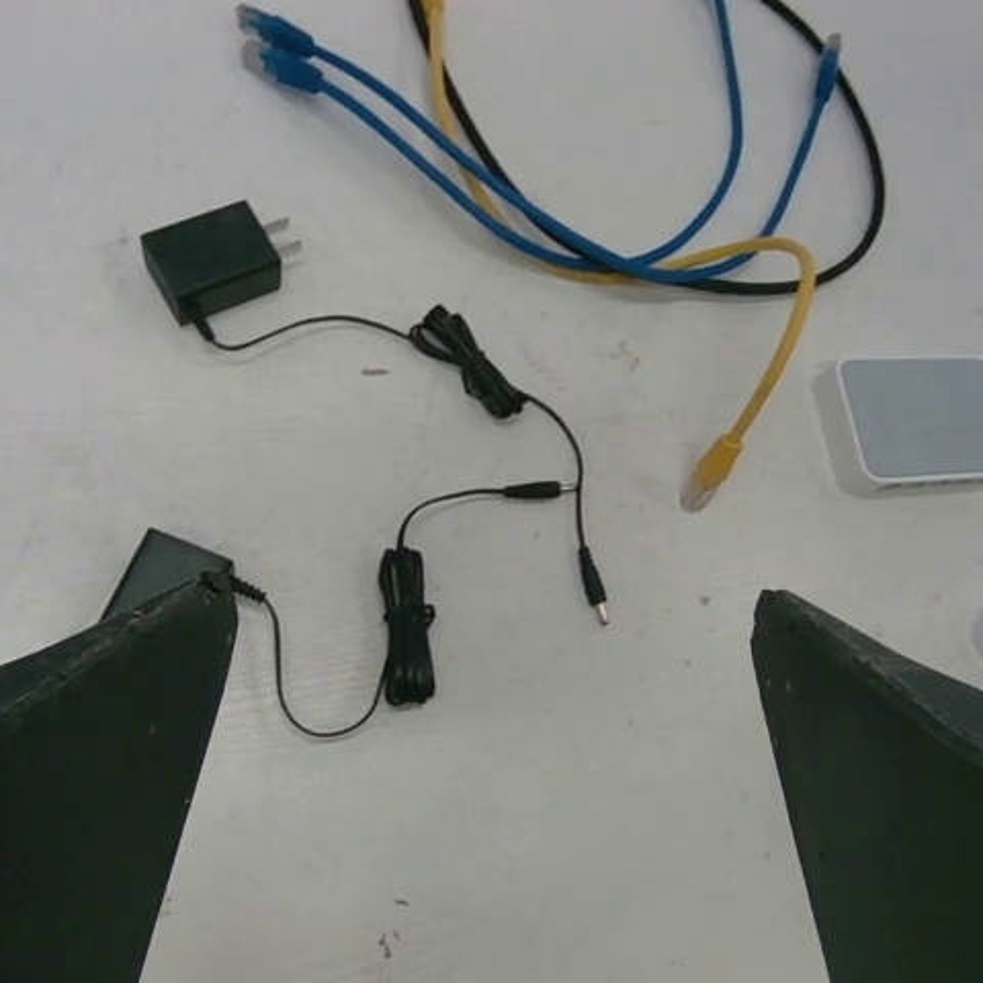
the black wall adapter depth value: 37.3 centimetres.
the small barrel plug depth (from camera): 39.7 centimetres.
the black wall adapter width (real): 5.2 centimetres.
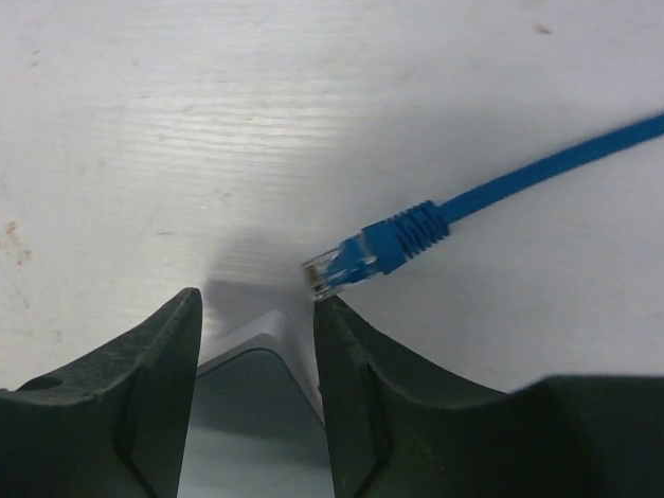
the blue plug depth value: 13.4 centimetres.
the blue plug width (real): 1.4 centimetres.
